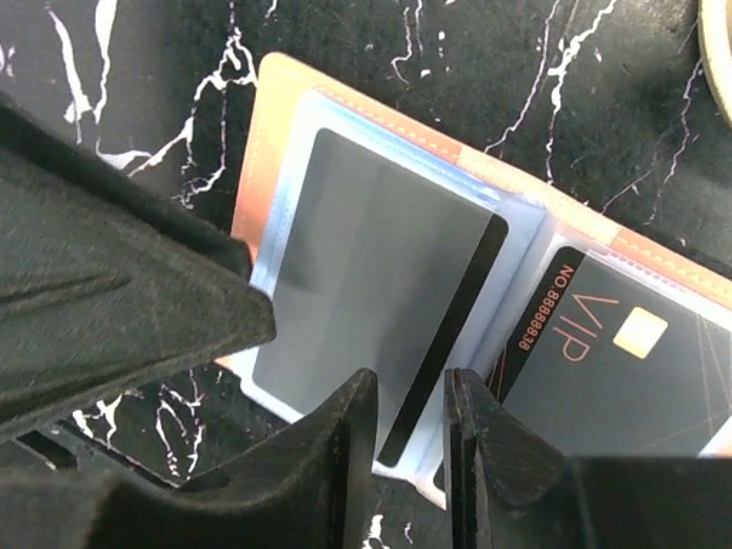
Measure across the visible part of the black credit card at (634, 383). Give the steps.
True size ≈ 5.4 cm
Edge pixels: (519, 321), (718, 428)
Size in pixels = √((718 - 519)² + (428 - 321)²) = 226 px
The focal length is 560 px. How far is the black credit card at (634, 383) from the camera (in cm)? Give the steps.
Depth = focal length · true size / size in pixels = 560 · 5.4 / 226 = 13.4 cm
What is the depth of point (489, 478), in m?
0.074
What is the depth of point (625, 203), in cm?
13.3
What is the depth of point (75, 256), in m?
0.109
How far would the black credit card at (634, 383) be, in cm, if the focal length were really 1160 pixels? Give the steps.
Depth = focal length · true size / size in pixels = 1160 · 5.4 / 226 = 27.7 cm
